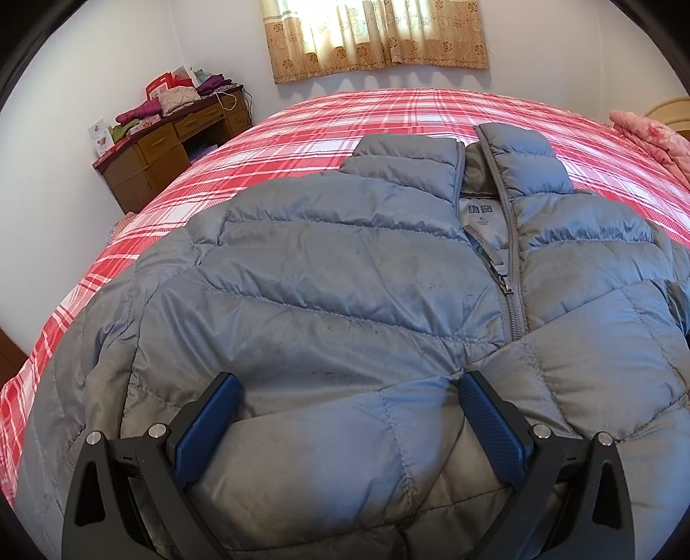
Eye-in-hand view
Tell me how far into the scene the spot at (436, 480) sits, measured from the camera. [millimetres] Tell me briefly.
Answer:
Maybe 69 mm.
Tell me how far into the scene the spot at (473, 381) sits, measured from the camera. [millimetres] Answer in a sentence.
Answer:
Its depth is about 84 mm.
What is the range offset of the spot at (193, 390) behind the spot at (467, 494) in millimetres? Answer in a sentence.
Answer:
It's 30 mm deeper.
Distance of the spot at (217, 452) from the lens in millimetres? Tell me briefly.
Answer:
About 70 mm.
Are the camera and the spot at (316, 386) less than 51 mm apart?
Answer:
nope
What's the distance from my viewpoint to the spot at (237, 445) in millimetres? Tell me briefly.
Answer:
73 mm or so.
